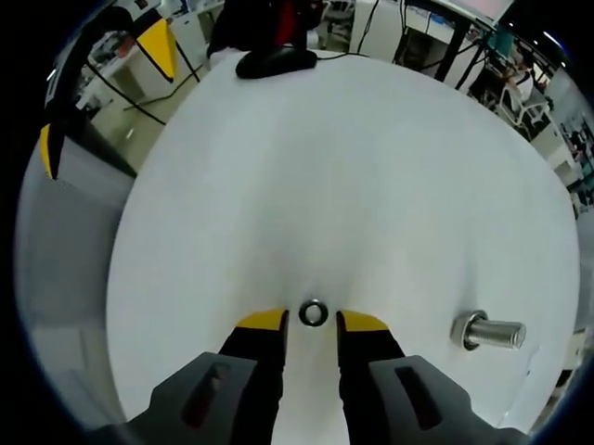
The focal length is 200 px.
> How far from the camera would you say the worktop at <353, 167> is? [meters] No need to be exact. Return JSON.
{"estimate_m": 0.15}
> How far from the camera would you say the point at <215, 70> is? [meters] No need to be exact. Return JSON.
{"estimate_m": 0.21}
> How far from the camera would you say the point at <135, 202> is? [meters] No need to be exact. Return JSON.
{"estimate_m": 0.15}
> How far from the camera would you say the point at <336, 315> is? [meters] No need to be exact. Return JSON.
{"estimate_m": 0.12}
